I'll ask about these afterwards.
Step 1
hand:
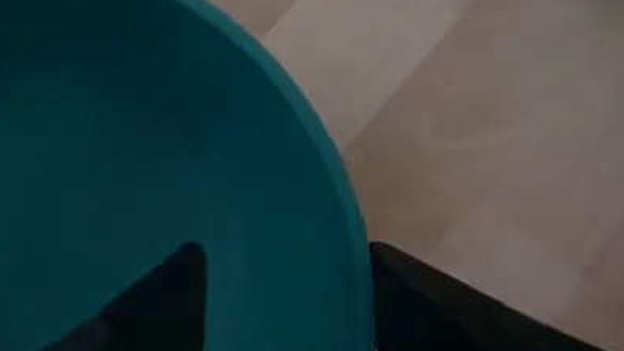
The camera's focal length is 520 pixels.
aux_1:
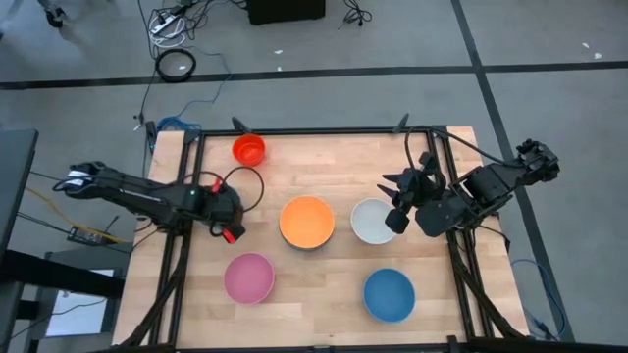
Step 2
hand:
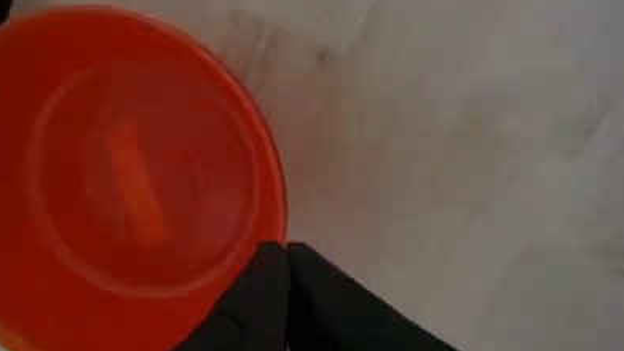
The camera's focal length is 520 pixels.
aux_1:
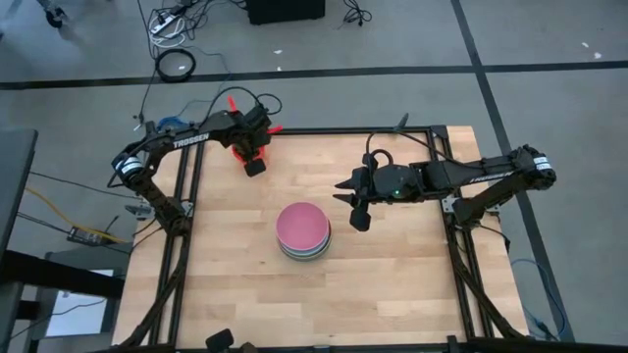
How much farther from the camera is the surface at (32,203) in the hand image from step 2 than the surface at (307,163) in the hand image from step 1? 3 inches
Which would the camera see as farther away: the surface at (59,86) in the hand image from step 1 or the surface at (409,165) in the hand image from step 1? the surface at (409,165) in the hand image from step 1
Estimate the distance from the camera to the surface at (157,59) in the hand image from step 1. approximately 5 inches
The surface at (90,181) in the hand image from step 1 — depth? approximately 6 inches
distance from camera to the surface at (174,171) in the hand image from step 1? approximately 6 inches
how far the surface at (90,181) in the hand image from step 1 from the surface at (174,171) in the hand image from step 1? approximately 1 inch
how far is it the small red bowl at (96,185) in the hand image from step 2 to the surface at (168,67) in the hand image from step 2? approximately 2 inches
